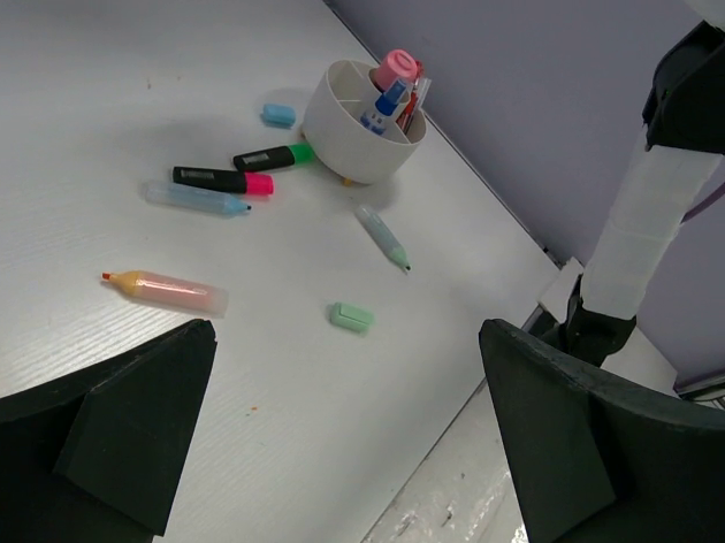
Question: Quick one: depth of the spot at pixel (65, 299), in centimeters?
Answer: 34.7 cm

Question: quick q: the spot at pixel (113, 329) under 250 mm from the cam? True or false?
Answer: False

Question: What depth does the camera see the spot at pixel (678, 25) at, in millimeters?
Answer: 608 mm

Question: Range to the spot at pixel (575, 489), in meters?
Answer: 0.084 m

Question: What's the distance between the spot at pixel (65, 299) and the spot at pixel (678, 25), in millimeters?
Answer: 793 mm

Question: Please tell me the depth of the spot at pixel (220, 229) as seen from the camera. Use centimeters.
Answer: 45.8 cm

